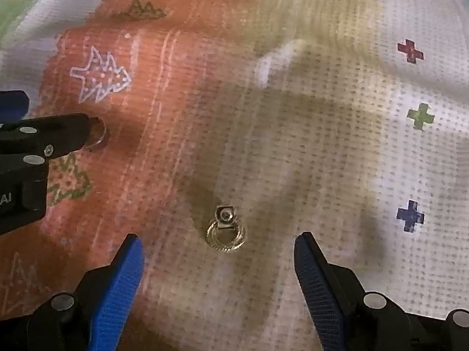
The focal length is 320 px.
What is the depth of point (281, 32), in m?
0.172
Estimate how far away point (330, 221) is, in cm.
14.3
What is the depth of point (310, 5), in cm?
18.7
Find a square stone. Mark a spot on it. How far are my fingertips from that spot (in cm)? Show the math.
Where the fingertips would meet: at (227, 251), depth ~ 12.9 cm
Square stone: at (225, 230), depth ~ 14.7 cm
Ahead = object depth - fingertip depth = 14.7 - 12.9 = 1.8 cm
Right of the fingertips ~ -0.1 cm
Down from the fingertips ~ -0.5 cm
Distance = sqrt(ahead**2 + right**2 + down**2) = sqrt(1.8**2 + (-0.1)**2 + (-0.5)**2) = 1.9 cm
